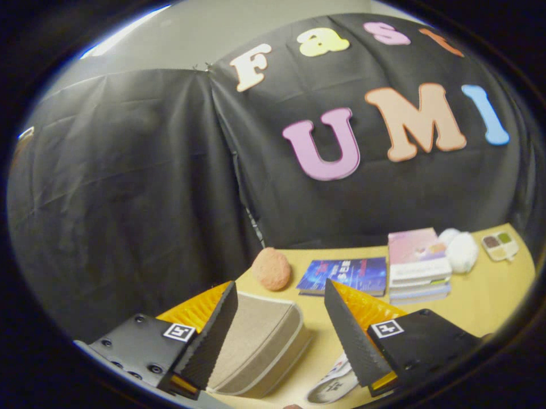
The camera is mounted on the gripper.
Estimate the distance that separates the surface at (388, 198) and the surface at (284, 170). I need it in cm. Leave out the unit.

46.7

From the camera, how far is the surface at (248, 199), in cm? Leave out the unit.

96.6

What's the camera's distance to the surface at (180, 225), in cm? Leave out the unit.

70.0

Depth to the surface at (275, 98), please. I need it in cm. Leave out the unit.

70.8

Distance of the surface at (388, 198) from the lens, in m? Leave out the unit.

0.620

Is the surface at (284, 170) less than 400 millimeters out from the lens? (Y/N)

N

